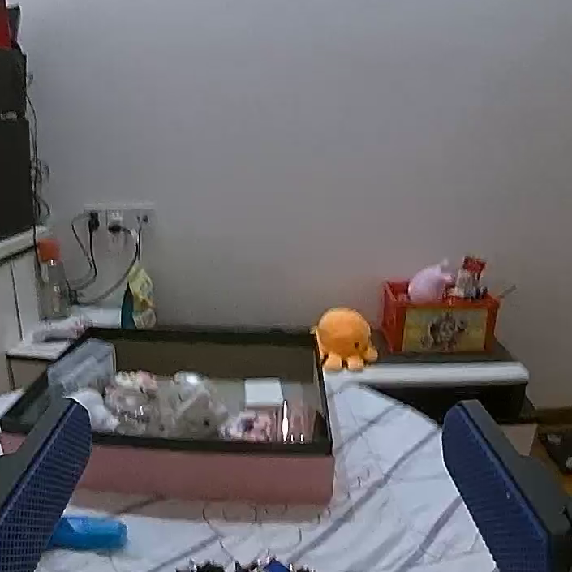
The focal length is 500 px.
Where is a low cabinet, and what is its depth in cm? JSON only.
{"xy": [445, 375], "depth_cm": 123.7}
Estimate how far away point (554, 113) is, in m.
1.386
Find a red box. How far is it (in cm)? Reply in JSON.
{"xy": [440, 322], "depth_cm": 135.3}
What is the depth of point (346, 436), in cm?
45.4
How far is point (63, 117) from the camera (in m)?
1.492
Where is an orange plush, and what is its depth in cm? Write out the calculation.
Position in the image: (343, 338)
Edges: (336, 307), (352, 372)
Span in pixels = sqrt((352 - 336)^2 + (372 - 307)^2) = 67 px
Actual span ≈ 17.8 cm
Distance = focal length * actual span / span in pixels = 500 * 17.8 / 67 = 132.8 cm
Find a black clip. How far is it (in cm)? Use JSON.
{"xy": [195, 571], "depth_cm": 28.5}
